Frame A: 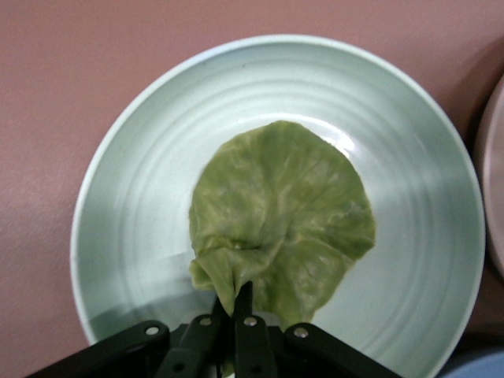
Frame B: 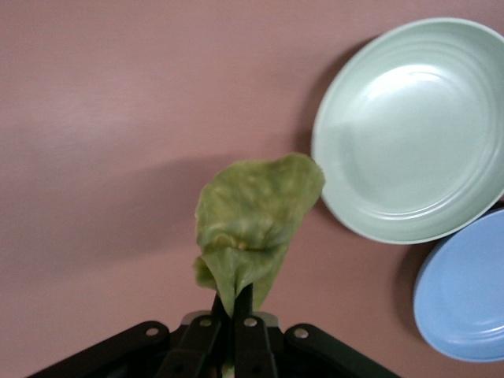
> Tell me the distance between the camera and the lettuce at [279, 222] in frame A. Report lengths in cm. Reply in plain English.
Roughly 14.6 cm.
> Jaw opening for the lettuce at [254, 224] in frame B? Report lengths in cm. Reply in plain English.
Maybe 5.4 cm.
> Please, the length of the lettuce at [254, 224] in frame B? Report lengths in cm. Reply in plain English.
8.1 cm.
